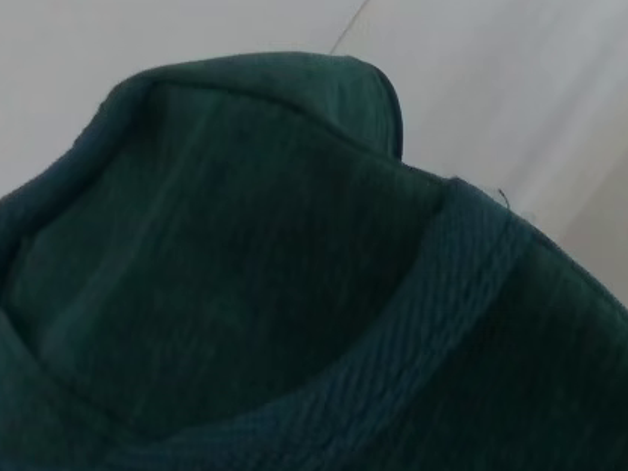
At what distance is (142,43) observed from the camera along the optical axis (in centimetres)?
52.2

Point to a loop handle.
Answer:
(430, 334)

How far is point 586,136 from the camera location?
4.356 ft

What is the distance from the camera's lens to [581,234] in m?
1.63

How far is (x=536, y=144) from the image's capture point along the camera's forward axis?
3.827ft

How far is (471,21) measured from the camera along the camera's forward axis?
32.08 inches

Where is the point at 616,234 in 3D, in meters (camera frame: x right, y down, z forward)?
(0.530, -0.001, 1.620)

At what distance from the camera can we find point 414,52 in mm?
769

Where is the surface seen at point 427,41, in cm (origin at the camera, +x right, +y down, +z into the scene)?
(9.6, -16.4, 77.7)

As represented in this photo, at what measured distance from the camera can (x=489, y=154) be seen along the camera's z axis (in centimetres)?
105.4

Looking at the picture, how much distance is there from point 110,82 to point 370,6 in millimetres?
235

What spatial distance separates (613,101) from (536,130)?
252 millimetres

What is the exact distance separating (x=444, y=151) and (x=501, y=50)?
0.379ft

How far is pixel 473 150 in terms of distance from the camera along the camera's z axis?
101.0 centimetres

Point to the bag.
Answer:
(296,372)
